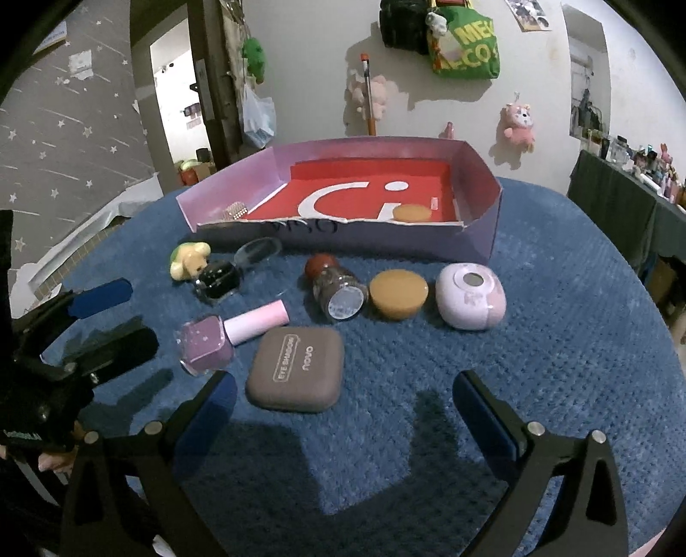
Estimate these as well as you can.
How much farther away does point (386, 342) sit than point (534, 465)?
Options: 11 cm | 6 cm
11 cm
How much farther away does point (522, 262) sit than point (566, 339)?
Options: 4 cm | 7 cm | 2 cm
7 cm
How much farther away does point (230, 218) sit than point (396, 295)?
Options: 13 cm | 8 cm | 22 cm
13 cm
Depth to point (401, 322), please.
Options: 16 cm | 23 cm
16 cm
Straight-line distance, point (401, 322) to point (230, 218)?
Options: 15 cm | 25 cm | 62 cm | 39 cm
25 cm
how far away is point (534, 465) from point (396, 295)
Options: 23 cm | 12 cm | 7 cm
12 cm
